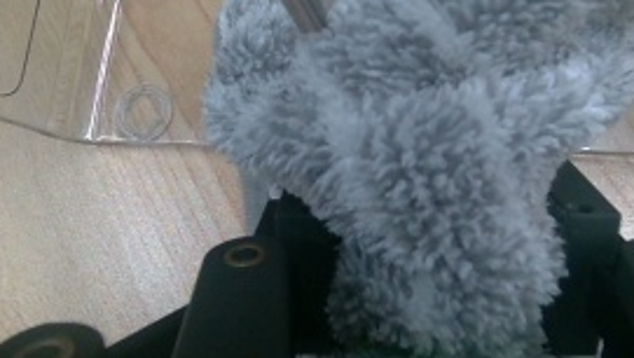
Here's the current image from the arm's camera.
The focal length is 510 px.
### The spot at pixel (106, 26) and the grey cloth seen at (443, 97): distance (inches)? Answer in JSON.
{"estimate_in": 4.4}

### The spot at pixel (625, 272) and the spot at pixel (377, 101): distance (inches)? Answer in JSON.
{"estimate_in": 1.6}

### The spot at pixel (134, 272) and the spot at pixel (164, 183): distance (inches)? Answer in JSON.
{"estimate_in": 0.9}

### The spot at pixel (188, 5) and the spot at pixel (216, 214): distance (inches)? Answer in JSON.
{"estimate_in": 2.3}

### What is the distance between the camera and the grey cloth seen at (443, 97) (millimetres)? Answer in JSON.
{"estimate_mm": 68}

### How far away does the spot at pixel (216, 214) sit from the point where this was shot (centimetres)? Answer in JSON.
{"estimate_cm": 12.8}

